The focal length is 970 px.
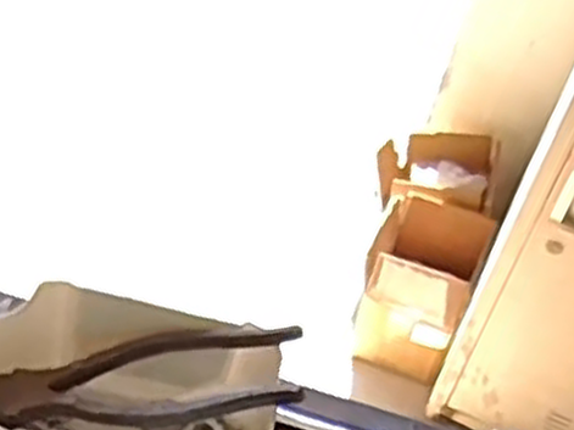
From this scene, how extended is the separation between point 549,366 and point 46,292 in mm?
1076

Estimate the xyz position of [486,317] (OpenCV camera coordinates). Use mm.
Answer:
(286, 147, 1384)

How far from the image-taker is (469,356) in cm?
145.9

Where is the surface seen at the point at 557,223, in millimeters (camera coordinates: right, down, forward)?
(339, 11, 1214)

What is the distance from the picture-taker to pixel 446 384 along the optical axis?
5.056 ft

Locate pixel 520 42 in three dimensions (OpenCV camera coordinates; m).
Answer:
(0.392, -0.289, 1.634)

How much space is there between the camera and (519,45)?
1639 millimetres

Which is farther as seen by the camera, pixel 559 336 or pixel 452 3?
pixel 452 3

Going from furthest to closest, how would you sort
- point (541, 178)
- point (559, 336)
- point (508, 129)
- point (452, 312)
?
point (508, 129) → point (452, 312) → point (559, 336) → point (541, 178)

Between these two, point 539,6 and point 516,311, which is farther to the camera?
point 539,6

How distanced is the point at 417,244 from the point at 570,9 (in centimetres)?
45.5

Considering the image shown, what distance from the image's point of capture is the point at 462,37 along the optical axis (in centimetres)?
166.3

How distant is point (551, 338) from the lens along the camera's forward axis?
1.35m

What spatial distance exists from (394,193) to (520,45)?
325 millimetres

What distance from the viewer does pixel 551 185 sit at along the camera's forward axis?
1.19 m

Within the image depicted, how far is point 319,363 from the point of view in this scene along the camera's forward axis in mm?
1955

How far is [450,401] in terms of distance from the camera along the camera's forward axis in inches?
60.99

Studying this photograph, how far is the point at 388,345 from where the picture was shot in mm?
1631

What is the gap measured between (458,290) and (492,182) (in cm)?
31.5

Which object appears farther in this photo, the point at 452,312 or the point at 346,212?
the point at 346,212

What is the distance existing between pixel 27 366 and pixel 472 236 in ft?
4.07

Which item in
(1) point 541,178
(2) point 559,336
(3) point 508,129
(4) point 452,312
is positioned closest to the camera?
(1) point 541,178

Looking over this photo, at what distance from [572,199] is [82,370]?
0.85 metres
